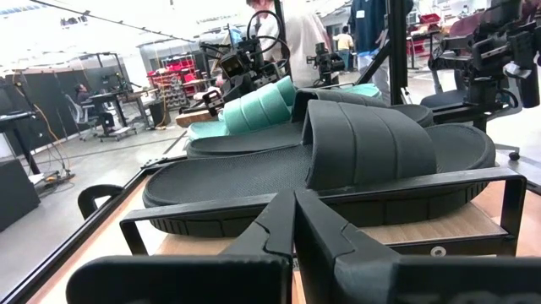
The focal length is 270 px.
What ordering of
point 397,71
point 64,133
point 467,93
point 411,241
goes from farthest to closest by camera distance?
1. point 64,133
2. point 467,93
3. point 397,71
4. point 411,241

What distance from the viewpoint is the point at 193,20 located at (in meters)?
5.07

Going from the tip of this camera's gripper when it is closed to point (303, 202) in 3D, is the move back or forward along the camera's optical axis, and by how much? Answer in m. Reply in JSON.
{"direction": "back", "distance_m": 0.021}

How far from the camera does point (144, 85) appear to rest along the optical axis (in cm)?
533.3

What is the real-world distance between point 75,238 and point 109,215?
9.0cm

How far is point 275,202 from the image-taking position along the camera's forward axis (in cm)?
8.9

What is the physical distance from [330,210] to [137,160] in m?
4.52

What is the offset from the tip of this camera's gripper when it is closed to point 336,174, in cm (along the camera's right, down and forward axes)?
(3.0, -0.6, 6.3)

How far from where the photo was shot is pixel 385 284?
0.131 ft

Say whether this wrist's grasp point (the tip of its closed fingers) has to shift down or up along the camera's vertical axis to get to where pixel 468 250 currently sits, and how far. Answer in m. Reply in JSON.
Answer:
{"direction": "down", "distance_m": 0.037}

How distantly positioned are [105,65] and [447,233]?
608.8cm

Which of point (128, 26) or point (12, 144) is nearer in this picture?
point (12, 144)

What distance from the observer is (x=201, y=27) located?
16.794 feet

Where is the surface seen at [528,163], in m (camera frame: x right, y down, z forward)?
(1.973, 0.070, 2.084)

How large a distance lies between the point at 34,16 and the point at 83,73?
1047 mm

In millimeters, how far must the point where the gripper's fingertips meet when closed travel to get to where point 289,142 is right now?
163

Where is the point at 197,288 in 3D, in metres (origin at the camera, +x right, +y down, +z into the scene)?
(-0.009, 0.017, 0.034)

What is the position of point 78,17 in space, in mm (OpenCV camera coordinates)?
(-3341, -2358, 4652)

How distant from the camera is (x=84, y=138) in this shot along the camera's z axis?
527.5 centimetres

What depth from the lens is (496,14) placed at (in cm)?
66.0

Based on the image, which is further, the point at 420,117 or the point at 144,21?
the point at 144,21

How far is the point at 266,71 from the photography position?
1.934ft

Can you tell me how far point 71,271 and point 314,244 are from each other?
0.50 metres

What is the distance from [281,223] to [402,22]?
2.526 ft

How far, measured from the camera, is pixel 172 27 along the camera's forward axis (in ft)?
16.59

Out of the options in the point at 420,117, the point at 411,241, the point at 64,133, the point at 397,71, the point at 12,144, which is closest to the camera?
the point at 411,241

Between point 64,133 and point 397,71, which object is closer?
point 397,71
